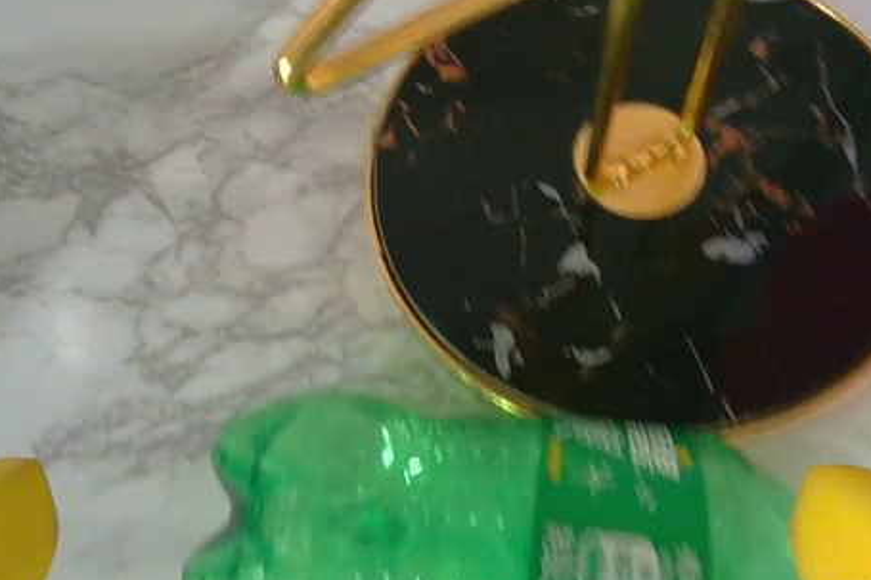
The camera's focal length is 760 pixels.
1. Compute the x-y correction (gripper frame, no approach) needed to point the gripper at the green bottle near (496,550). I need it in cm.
1.4 cm to the right, then 4.3 cm down
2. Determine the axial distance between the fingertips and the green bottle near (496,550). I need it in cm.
3.1 cm
